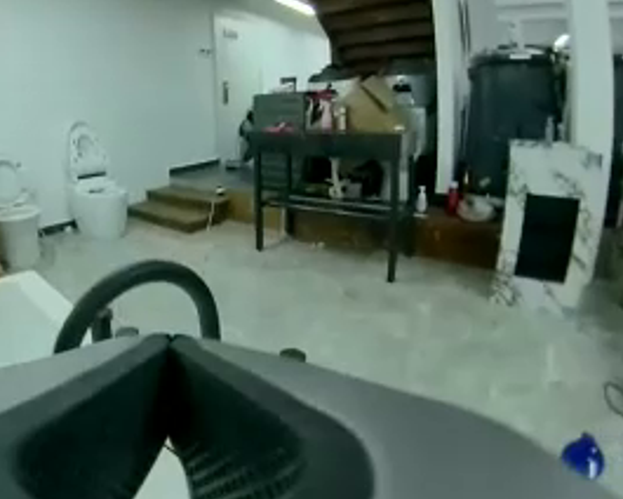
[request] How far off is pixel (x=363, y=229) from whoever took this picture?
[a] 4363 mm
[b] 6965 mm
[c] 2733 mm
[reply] [c] 2733 mm
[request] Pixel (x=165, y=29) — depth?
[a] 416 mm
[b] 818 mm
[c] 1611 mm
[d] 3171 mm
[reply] [d] 3171 mm
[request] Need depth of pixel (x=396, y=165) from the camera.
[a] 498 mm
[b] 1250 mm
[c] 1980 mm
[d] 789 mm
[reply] [c] 1980 mm
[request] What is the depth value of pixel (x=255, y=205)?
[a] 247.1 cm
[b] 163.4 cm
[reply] [a] 247.1 cm
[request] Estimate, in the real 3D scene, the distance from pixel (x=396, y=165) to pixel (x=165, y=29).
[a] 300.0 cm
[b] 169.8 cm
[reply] [a] 300.0 cm
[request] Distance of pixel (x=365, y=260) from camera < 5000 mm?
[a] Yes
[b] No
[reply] [a] Yes
